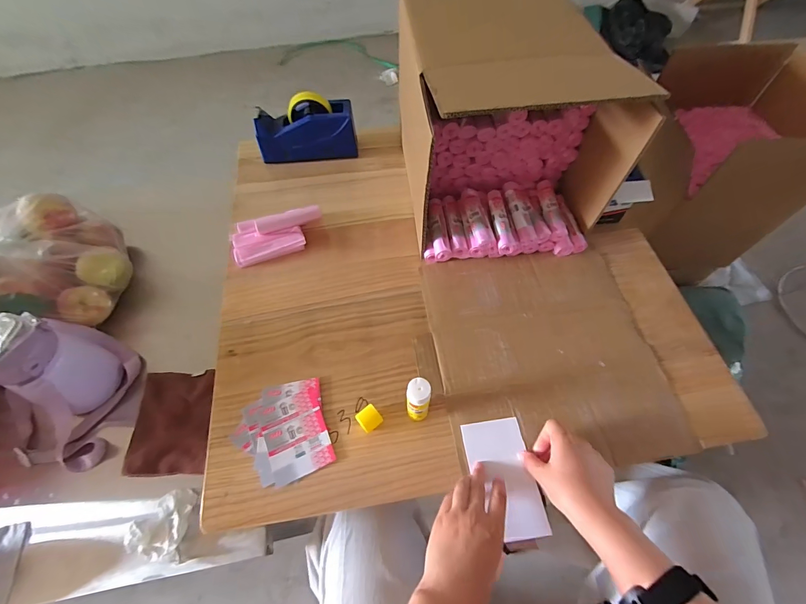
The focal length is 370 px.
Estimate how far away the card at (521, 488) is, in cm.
48.1
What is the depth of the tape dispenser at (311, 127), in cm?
76.3
